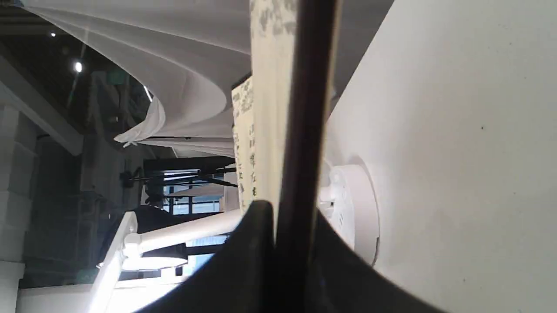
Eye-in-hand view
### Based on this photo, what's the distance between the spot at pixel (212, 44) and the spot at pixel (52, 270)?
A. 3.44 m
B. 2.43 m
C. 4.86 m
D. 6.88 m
A.

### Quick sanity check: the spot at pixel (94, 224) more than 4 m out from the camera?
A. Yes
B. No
A.

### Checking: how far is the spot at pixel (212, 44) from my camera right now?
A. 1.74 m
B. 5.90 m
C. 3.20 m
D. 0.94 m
A.

